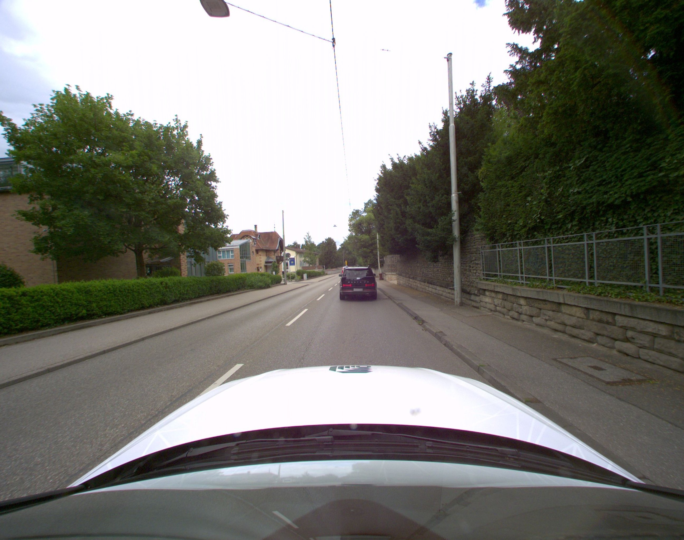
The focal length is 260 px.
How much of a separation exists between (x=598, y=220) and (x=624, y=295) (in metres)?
1.36

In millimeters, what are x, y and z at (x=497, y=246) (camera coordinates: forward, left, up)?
(6927, -4063, 579)

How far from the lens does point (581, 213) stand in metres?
4.47

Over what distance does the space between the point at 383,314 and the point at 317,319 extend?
2.28 metres

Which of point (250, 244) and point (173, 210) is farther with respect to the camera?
point (250, 244)

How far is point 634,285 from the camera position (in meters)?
3.69

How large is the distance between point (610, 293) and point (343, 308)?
7403mm

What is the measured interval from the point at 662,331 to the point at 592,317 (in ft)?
3.02

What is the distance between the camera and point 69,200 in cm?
1180

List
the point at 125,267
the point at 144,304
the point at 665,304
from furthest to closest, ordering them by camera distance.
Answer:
the point at 125,267, the point at 144,304, the point at 665,304

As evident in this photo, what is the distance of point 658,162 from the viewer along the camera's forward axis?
3.20 meters

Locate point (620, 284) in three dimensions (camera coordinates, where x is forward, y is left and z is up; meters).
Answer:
(3.87, -4.14, -0.24)

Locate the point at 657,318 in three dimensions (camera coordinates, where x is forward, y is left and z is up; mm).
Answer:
(3230, -3920, -630)

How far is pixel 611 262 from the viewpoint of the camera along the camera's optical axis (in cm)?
412

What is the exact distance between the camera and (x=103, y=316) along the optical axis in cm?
912

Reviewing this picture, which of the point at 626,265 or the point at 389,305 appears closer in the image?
the point at 626,265

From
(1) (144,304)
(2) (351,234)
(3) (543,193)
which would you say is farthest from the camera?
(2) (351,234)

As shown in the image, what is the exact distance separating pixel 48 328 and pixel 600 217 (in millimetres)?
13448

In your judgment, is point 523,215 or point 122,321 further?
point 122,321

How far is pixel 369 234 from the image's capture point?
145 ft

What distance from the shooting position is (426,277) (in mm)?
14018

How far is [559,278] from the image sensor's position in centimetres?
503

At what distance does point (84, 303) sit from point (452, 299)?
42.0 feet
